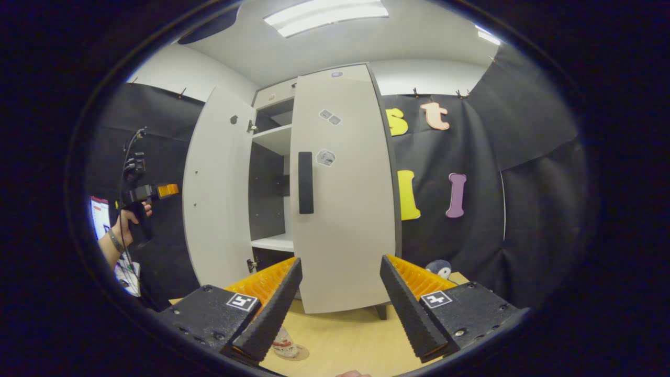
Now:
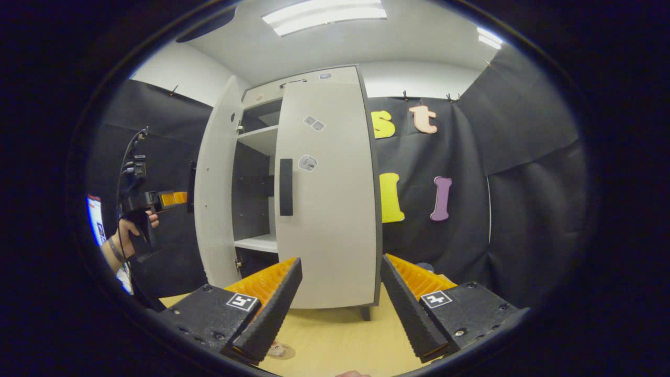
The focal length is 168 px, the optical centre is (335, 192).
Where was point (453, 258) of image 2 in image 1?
[469, 256]
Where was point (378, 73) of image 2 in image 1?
[387, 71]
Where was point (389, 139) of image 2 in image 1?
[402, 136]
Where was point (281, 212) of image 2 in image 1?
[301, 210]
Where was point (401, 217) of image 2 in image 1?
[417, 214]
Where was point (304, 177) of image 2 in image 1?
[324, 172]
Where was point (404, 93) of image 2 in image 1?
[414, 90]
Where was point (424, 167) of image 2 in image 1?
[438, 164]
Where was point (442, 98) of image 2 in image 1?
[452, 95]
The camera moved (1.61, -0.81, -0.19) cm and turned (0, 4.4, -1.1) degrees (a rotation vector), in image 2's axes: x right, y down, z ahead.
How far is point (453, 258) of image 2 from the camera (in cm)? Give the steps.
In image 1: (469, 256)
Lens distortion: too large to triangulate
Estimated depth ≈ 81.8 cm
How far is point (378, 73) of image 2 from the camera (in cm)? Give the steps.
In image 1: (387, 71)
Lens distortion: too large to triangulate
Estimated depth ≈ 114.3 cm
